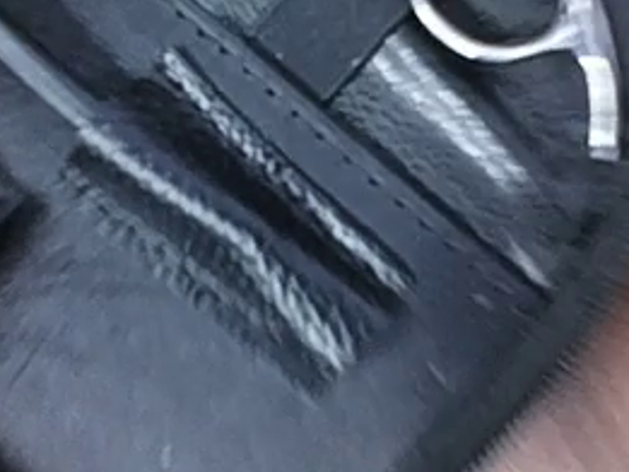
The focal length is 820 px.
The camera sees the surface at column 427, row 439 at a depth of 4.8 inches.
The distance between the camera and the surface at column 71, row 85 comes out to 5.0 inches.
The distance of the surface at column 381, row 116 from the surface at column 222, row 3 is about 1.3 inches.
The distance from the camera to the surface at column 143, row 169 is 5.0 inches.
